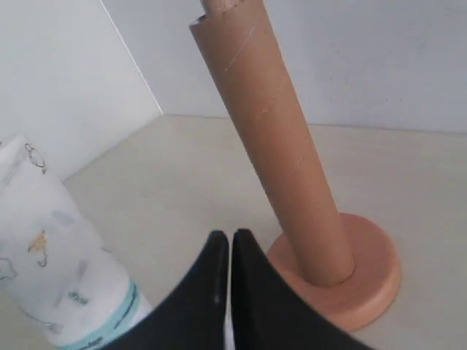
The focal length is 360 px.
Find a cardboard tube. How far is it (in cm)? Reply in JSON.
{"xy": [236, 39], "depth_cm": 21.5}
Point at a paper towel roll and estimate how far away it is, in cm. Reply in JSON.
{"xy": [67, 284], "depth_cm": 28.5}
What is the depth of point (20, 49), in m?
0.786
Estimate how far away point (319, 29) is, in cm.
50.0
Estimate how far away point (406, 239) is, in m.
0.360
